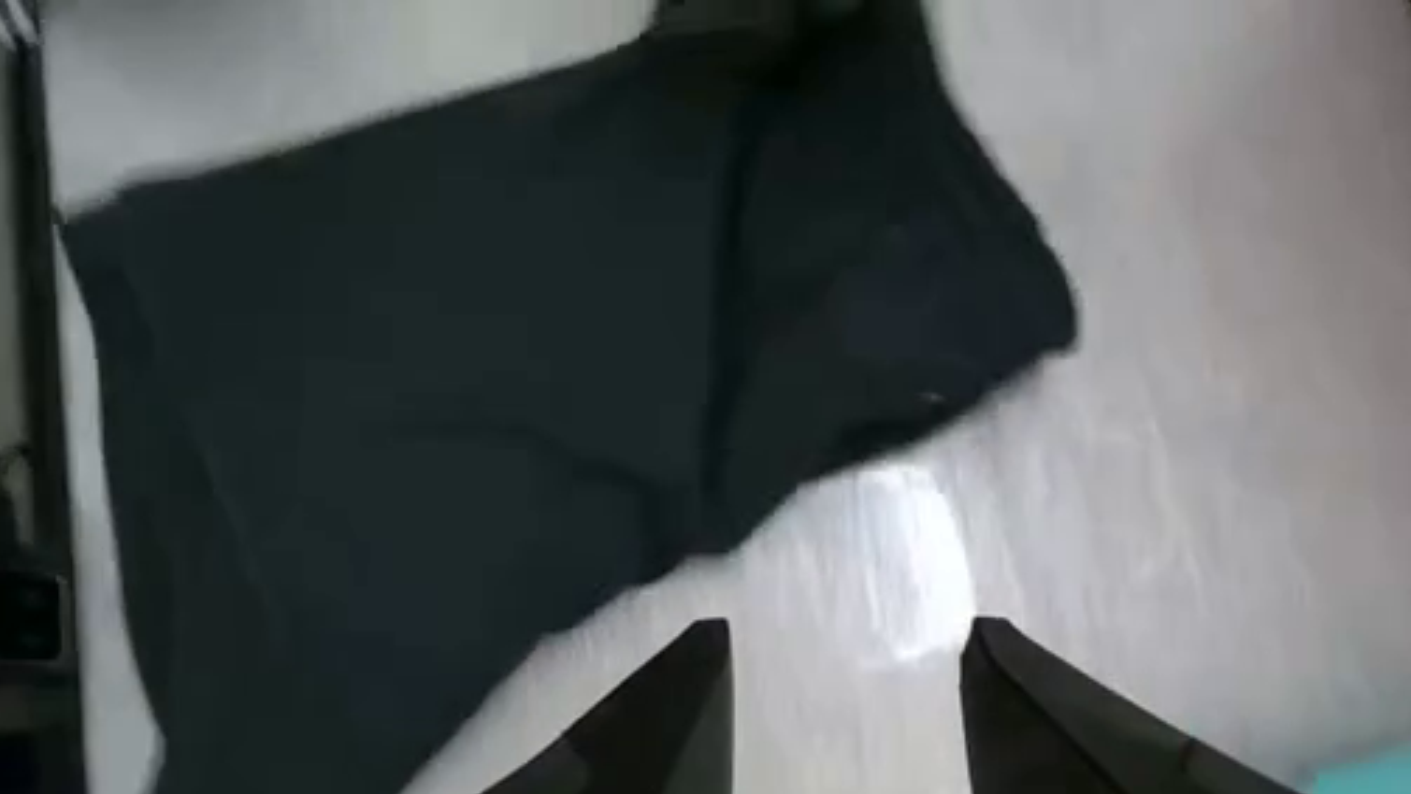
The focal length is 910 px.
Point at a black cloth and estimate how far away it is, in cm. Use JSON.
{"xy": [506, 332], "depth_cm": 43.3}
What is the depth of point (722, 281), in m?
0.438
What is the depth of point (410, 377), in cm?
42.7
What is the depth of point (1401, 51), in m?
0.490
